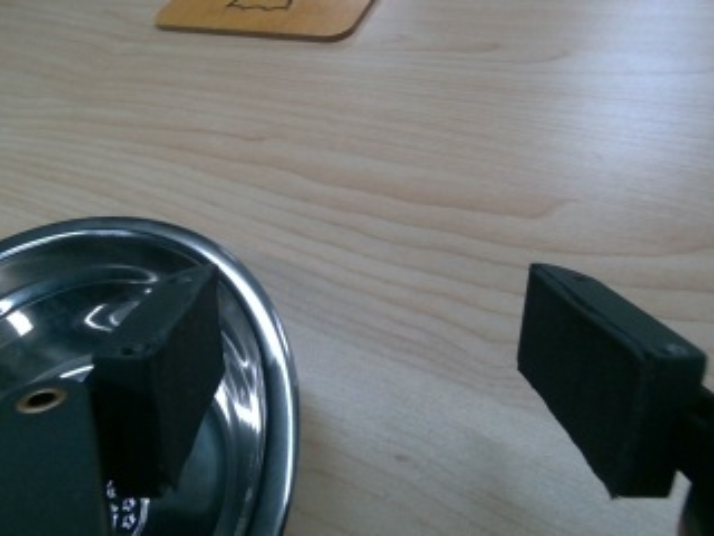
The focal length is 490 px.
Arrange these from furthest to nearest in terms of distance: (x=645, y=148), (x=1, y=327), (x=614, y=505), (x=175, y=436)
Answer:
1. (x=645, y=148)
2. (x=1, y=327)
3. (x=614, y=505)
4. (x=175, y=436)

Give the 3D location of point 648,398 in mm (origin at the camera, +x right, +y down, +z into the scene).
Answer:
(41, 18, 70)

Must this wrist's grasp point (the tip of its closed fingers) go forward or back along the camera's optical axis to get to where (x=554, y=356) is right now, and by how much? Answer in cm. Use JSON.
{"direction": "back", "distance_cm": 2.0}

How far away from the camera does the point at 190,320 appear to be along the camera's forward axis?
8.1cm

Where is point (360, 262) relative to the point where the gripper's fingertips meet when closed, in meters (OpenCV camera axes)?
(-0.002, -0.009, 0.068)

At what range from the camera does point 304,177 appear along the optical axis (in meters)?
0.210

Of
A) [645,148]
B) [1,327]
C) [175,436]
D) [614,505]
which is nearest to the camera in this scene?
[175,436]

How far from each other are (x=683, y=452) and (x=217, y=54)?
0.288 m

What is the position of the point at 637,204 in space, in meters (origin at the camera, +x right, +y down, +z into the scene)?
(0.101, -0.023, 0.181)

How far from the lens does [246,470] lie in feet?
0.438

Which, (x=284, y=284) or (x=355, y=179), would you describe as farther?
(x=355, y=179)

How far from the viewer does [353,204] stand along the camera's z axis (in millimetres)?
198

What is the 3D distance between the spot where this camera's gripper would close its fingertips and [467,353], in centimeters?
5.7

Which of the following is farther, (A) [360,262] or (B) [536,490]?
(A) [360,262]

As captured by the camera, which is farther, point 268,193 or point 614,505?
point 268,193

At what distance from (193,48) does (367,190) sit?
16.9 cm

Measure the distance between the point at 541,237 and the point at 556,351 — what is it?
0.094m

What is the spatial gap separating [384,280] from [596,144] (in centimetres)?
10.6

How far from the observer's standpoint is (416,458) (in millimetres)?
139

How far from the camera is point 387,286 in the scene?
0.173 m

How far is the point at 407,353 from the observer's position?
6.22 inches

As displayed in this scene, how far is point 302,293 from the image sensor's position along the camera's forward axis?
0.578ft

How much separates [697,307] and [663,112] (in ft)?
0.308

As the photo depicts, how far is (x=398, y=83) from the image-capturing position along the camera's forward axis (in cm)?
24.1

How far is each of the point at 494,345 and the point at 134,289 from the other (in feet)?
0.386

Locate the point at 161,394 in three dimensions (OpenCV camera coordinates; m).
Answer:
(-0.028, 0.018, 0.068)

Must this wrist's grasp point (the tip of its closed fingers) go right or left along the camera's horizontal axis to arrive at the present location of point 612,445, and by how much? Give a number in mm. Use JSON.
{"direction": "right", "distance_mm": 36}
